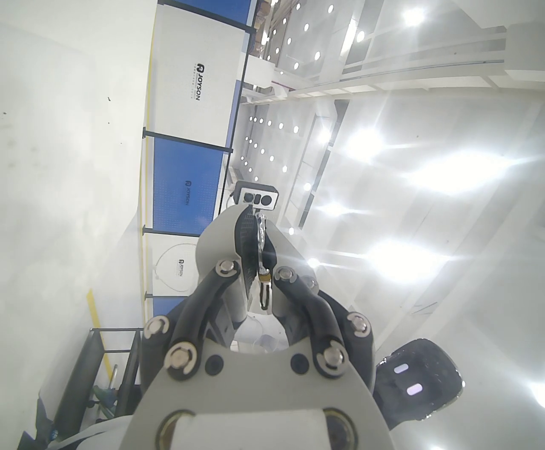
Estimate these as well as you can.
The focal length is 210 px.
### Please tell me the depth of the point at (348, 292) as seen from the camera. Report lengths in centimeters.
471.0 centimeters

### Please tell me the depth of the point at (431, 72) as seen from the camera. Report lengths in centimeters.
323.6 centimeters

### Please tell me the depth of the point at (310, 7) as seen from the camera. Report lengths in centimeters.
518.5 centimeters

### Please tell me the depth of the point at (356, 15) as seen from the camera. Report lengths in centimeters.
417.5 centimeters

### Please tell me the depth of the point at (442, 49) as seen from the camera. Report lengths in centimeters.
305.4 centimeters

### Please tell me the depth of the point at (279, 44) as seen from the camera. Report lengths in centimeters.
604.7 centimeters

